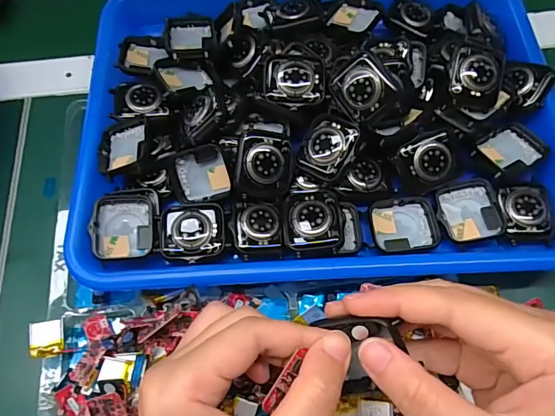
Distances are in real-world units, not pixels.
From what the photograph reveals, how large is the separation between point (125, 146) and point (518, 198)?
26.3 cm

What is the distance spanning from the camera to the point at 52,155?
1.211 ft

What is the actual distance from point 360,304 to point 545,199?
7.31 inches

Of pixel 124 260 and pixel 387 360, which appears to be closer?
pixel 387 360

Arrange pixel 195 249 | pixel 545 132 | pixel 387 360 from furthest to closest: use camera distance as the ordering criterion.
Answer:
pixel 545 132, pixel 195 249, pixel 387 360

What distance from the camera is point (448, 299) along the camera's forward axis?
0.533 feet

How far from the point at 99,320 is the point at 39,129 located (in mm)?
186

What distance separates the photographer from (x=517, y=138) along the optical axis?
0.975 feet

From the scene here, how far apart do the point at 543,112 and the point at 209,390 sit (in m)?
0.28

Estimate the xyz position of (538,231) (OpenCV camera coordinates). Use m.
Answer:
(0.164, 0.015, 0.271)

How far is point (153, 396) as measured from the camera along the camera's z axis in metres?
0.15

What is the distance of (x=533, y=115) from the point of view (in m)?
0.30

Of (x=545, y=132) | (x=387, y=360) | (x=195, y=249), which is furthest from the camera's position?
(x=545, y=132)

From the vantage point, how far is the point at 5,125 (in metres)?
0.34

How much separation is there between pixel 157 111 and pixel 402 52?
0.566 ft

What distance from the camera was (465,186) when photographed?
287 millimetres

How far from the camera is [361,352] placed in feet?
0.57

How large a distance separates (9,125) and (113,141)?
0.11 metres

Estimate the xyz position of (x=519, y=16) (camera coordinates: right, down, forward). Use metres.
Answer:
(0.187, -0.149, 0.333)

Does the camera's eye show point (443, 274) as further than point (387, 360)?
Yes

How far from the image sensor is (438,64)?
296 millimetres

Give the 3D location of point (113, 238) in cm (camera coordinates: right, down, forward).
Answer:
(-10.3, 1.9, 27.2)
